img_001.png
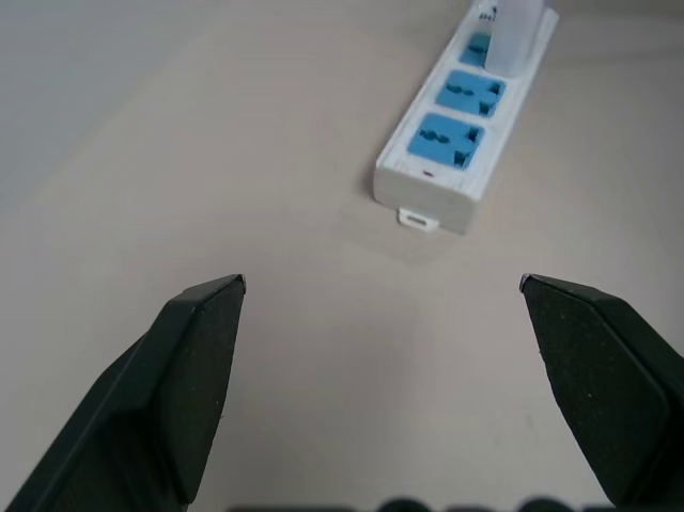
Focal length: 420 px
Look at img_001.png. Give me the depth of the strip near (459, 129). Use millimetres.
220
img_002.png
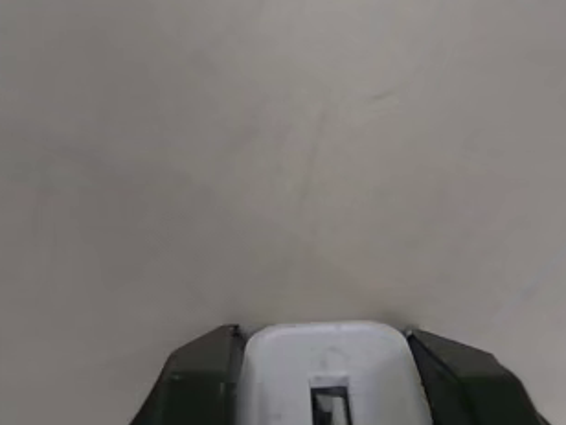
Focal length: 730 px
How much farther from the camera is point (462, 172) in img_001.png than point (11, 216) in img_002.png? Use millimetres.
120
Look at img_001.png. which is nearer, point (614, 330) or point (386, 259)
point (614, 330)
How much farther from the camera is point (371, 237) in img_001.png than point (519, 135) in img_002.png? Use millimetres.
144
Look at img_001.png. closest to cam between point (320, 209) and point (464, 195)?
point (464, 195)
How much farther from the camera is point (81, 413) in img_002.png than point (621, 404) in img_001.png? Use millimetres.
30
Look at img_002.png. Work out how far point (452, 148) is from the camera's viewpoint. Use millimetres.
87
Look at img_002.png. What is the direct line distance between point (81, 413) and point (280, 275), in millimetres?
34
